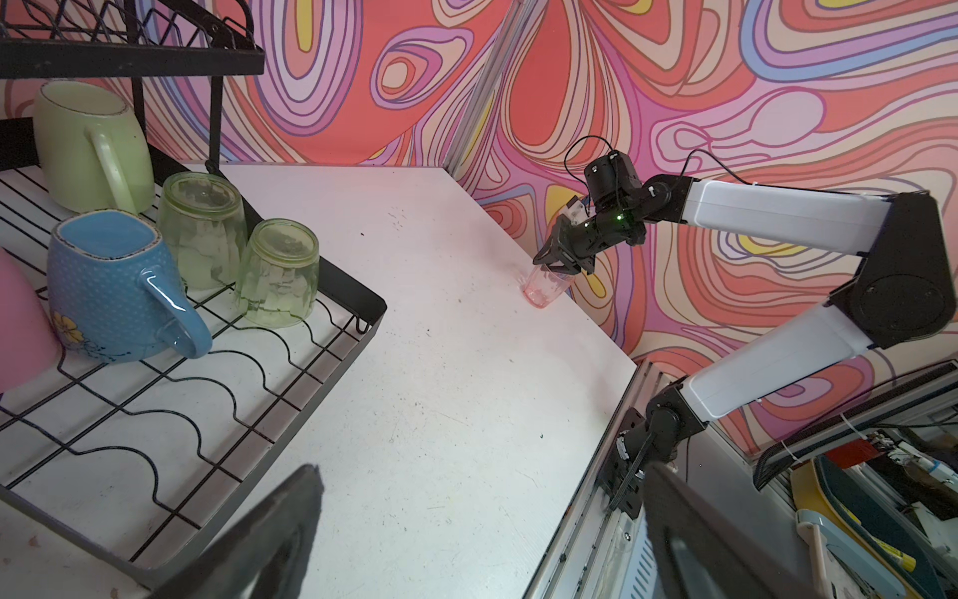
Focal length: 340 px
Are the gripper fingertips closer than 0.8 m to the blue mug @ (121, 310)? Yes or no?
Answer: Yes.
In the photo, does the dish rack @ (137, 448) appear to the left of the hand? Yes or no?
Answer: Yes.
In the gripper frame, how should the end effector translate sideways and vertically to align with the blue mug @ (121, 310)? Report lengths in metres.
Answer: left by 0.278, down by 0.039
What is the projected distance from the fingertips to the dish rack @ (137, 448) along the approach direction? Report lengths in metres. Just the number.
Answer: 0.128
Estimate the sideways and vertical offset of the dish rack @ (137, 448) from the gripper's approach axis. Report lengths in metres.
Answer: left by 0.271, down by 0.133
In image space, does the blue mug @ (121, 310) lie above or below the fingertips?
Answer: Above.
